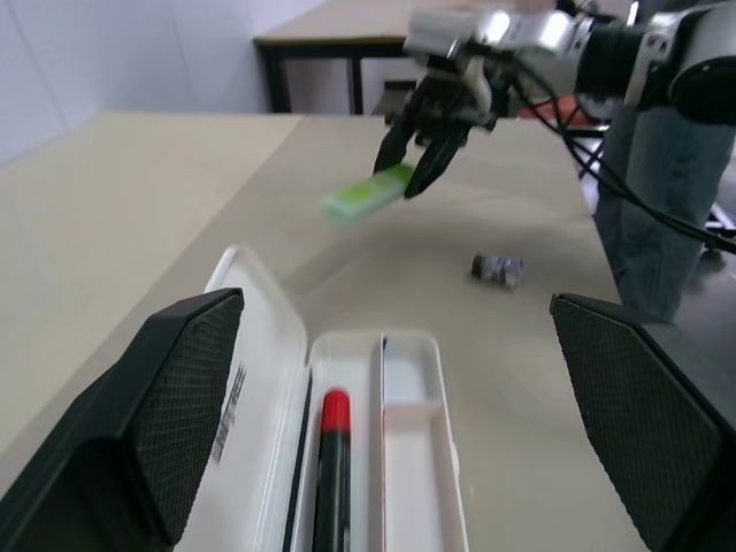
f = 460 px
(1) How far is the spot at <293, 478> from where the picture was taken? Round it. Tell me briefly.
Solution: Looks like 0.24 m.
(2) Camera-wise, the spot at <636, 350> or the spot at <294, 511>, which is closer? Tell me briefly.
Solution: Should be the spot at <636, 350>.
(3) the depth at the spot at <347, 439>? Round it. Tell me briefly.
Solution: Approximately 0.26 m.
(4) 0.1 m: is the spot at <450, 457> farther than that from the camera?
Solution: yes
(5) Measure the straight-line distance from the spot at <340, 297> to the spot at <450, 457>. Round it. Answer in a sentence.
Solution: That's roughly 0.16 m.
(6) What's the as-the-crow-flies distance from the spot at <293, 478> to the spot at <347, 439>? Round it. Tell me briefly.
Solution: Close to 0.04 m.
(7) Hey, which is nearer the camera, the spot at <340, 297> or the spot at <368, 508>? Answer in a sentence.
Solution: It looks like the spot at <368, 508> is nearer.
